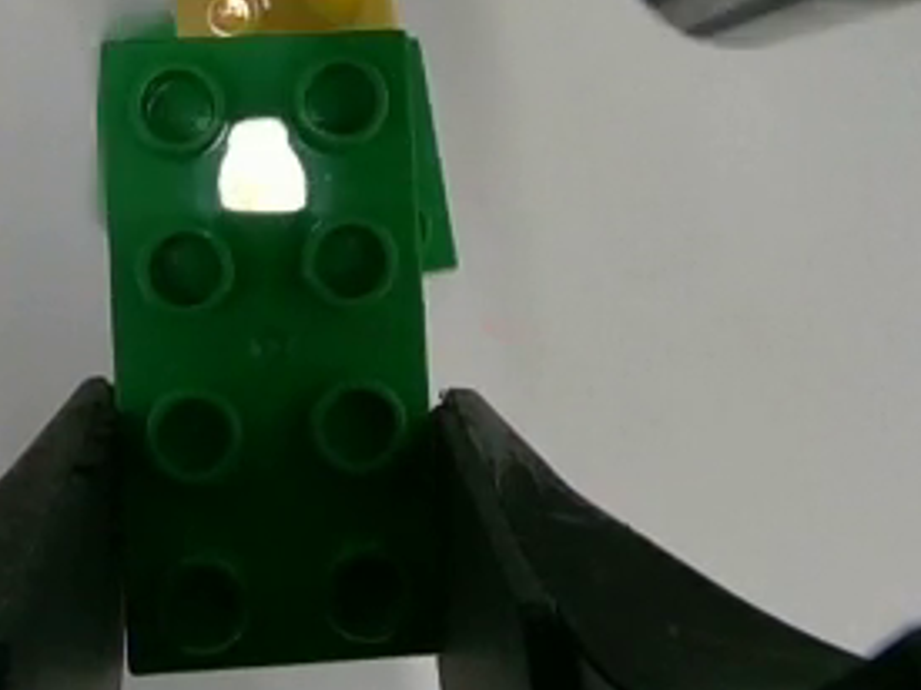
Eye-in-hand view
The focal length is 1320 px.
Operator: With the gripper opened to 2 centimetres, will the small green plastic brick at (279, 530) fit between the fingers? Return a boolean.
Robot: false
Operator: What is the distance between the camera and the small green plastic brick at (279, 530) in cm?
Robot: 13.0 centimetres
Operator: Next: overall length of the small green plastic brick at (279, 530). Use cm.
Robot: 6.2 centimetres
